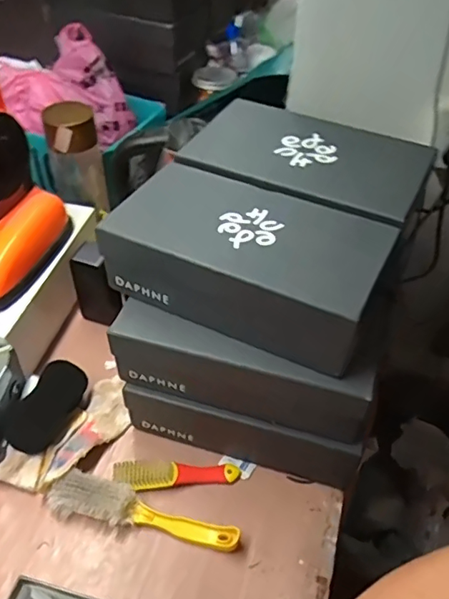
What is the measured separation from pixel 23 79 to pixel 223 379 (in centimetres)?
73.0

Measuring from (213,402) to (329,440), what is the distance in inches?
5.57

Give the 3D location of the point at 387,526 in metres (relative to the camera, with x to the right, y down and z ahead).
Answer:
(0.312, 0.434, 1.012)

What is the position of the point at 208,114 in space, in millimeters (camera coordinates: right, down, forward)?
(-27, -312, 918)

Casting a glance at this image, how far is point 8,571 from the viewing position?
0.60 metres

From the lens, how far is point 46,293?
2.609 feet

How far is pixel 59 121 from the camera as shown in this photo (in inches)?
33.35

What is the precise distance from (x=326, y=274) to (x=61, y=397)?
41.0 centimetres

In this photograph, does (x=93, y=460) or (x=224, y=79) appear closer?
(x=93, y=460)

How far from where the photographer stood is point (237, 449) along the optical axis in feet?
2.25

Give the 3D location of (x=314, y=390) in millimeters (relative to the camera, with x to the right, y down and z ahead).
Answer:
(95, 96, 564)

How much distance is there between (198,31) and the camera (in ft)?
3.56

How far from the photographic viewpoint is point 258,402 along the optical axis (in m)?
0.61

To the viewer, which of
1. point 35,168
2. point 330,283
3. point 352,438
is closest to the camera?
point 330,283

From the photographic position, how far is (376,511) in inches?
39.99

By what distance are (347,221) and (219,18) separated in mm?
725

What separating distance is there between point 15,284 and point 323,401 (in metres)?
0.44

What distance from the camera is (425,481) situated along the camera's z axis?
1.00 m

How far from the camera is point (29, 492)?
2.147 feet

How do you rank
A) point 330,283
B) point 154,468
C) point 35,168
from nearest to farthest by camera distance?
point 330,283 → point 154,468 → point 35,168

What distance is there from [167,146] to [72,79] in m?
0.30

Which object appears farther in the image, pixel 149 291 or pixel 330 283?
pixel 149 291

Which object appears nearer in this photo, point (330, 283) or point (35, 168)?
point (330, 283)
